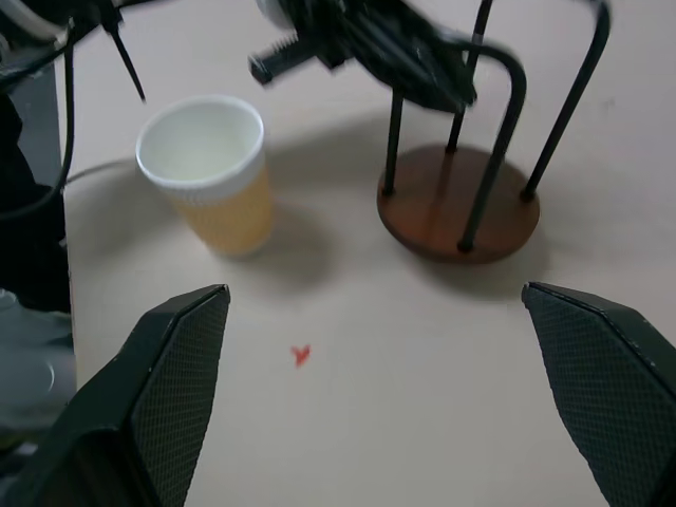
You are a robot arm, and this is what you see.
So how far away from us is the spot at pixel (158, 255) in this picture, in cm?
Around 29.1 cm.
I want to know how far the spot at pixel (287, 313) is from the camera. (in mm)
Close to 266 mm.
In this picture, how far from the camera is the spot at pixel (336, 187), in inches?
It's 12.4 in away.
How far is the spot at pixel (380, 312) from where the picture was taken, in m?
About 0.263 m from the camera.
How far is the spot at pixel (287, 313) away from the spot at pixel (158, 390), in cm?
Approximately 20.3 cm.
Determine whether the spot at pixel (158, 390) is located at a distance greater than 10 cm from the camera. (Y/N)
N
